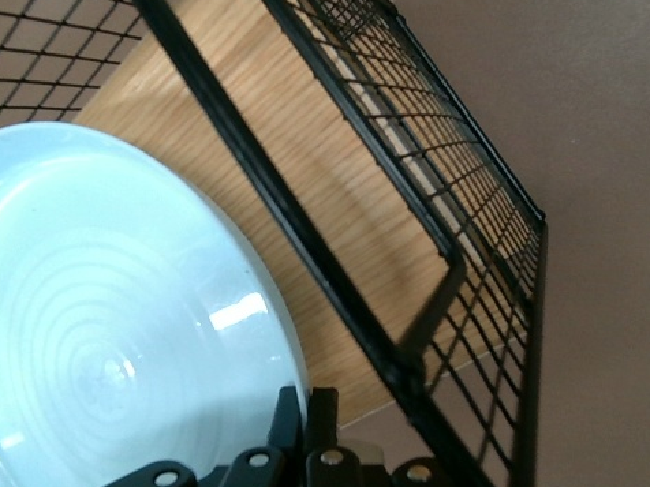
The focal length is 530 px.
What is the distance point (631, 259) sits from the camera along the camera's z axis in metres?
0.279

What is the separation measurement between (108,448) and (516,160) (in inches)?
9.49

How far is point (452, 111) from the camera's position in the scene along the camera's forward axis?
272 millimetres

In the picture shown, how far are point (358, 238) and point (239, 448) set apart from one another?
7.6 cm

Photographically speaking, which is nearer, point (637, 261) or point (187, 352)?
point (187, 352)

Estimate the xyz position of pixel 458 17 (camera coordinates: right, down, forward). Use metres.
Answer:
(0.074, -0.126, 0.287)

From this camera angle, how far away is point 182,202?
0.157m

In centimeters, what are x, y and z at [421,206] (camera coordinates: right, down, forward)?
(2.1, -0.8, 11.7)

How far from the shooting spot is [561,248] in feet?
0.957

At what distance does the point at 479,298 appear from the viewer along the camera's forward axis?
0.403 ft

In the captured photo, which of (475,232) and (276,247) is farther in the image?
(276,247)

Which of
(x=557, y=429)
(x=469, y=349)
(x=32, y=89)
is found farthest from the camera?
(x=32, y=89)

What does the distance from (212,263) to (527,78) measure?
211mm

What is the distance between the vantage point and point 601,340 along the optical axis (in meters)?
0.294

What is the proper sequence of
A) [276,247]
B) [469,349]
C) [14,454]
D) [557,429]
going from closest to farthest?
1. [469,349]
2. [276,247]
3. [14,454]
4. [557,429]

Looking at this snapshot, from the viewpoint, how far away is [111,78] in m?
0.194

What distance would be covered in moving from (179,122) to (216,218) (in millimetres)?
55

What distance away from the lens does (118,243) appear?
0.172 meters

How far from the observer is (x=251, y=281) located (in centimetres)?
15.6

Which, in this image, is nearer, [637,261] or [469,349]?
[469,349]

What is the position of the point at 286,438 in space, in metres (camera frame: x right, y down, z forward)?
(-0.010, 0.048, 0.132)

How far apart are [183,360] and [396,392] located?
117 mm

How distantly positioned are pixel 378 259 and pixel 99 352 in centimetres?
10.2
